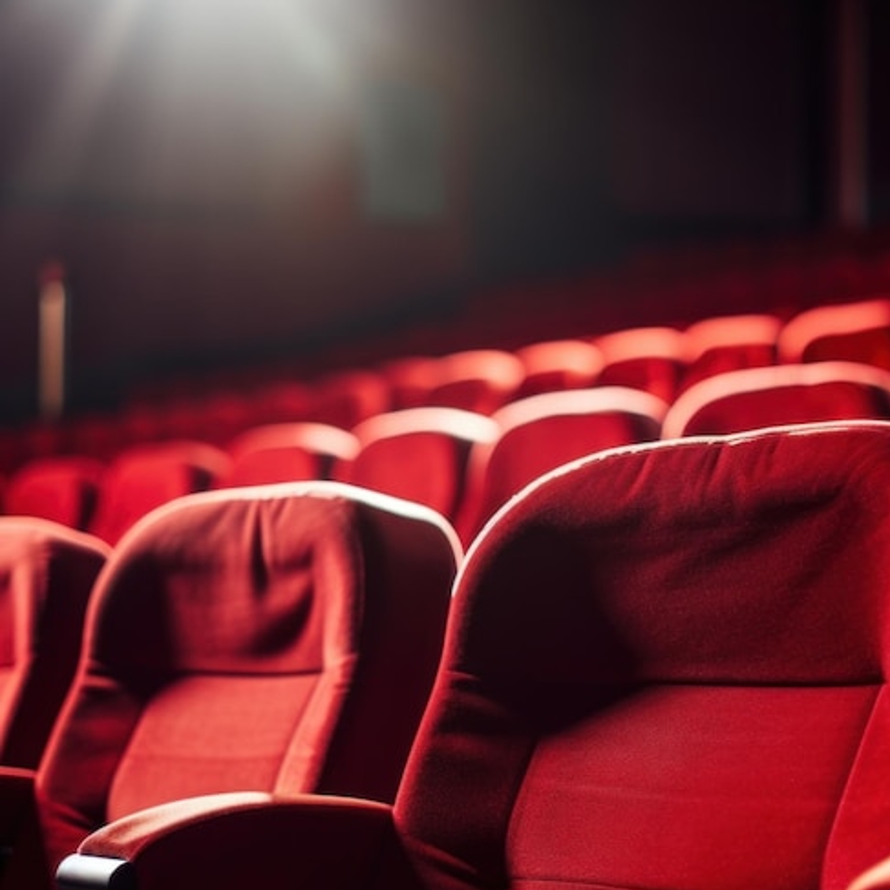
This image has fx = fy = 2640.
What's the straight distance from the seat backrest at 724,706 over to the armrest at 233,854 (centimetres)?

40.1 centimetres

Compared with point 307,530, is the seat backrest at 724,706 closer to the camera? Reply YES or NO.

YES

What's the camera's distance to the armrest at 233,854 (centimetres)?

202.5 centimetres

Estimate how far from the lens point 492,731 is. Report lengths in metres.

2.051 metres

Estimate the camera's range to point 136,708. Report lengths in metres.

2.560 metres

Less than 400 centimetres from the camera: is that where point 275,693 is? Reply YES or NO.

YES

